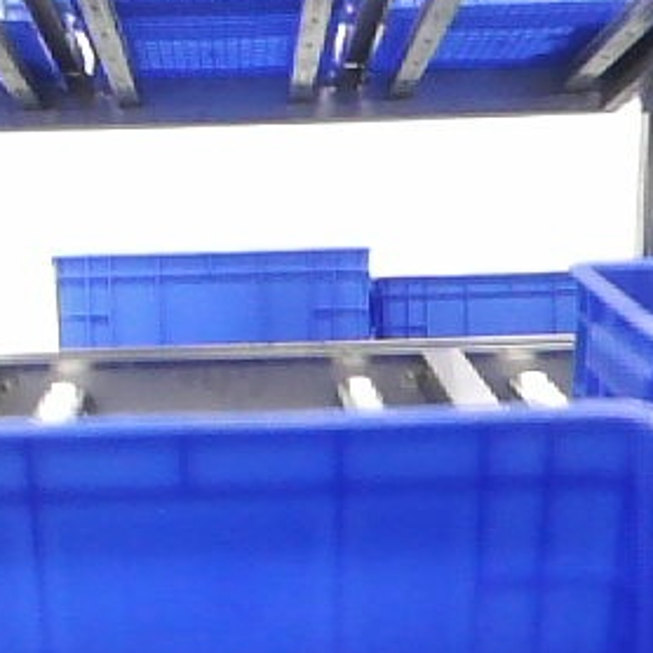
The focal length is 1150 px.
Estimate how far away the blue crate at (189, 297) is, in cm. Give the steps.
Real size ≈ 39.8 cm
Edges: (60, 302), (368, 293)
Size in the image = √((368 - 60)² + (302 - 293)²) = 308 px
Distance from the camera = focal length × real size / size in the image = 1150 × 39.8 / 308 = 148.6 cm
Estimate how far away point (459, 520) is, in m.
0.515
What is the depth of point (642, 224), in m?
1.961
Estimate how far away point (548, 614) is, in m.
0.530
